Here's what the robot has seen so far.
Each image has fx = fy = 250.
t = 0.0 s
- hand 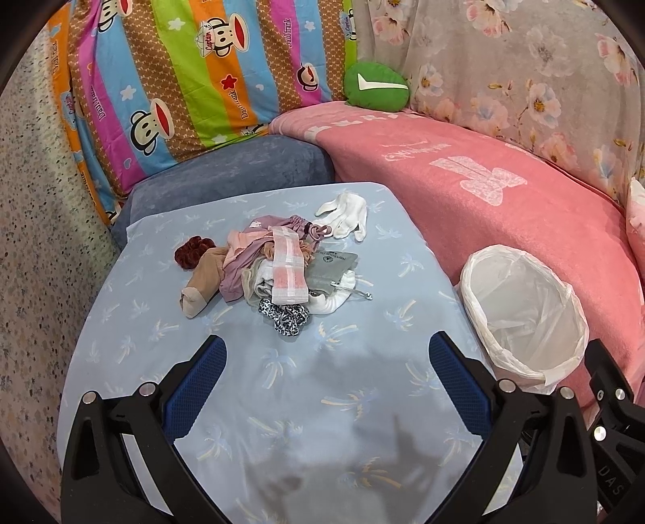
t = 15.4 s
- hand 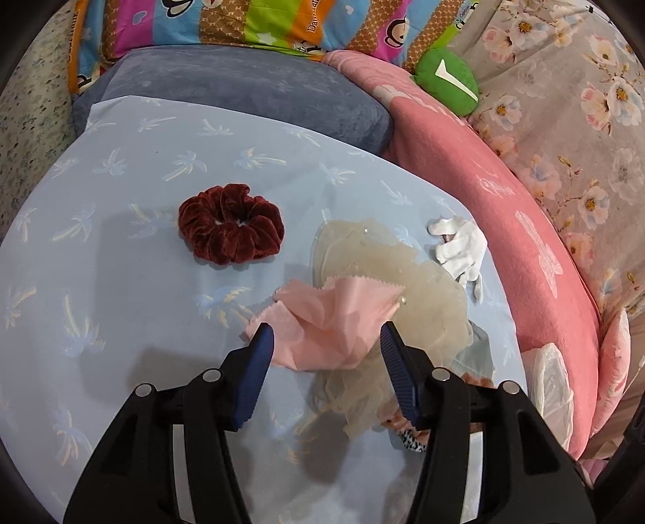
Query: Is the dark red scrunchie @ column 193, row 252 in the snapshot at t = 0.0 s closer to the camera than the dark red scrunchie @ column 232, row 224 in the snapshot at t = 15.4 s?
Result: No.
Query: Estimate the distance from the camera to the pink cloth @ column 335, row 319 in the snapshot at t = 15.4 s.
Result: Around 14.3 centimetres.
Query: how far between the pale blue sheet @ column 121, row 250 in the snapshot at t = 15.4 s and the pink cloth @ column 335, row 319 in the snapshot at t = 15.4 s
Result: Around 16.5 centimetres.
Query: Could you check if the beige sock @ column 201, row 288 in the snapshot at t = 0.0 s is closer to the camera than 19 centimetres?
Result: No.
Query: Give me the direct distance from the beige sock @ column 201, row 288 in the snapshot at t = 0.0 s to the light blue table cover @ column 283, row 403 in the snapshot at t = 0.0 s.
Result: Around 18.1 centimetres.
